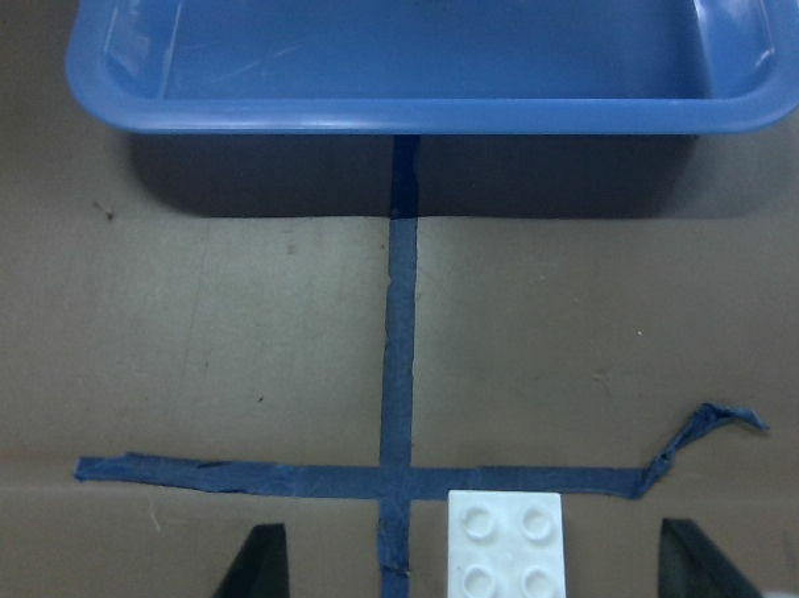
1. How much reach is still needed along the approach axis to get level with the block at (505, 534)?
about 1.0 cm
2. How far is the fingertip position from the blue tray at (311, 66)?
about 19.6 cm
3. Sideways, where's the block at (505, 534) compared to the fingertips?
1.0 cm to the right
